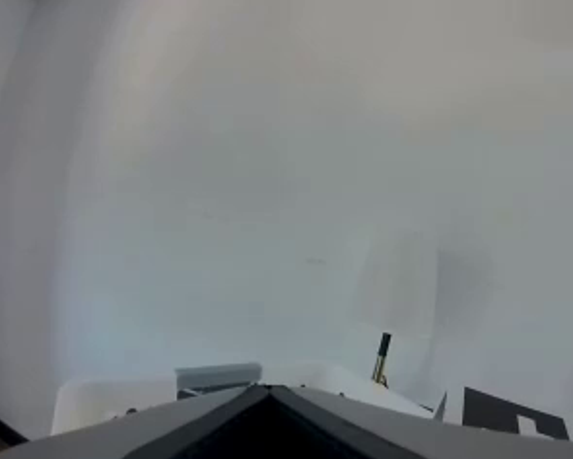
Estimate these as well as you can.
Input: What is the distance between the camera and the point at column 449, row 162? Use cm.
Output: I'd say 65.7 centimeters.
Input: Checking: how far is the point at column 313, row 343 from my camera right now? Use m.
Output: 0.677 meters from the camera.
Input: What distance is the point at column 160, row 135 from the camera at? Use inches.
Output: 29.0 inches from the camera.
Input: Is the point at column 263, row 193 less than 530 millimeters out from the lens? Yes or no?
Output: no
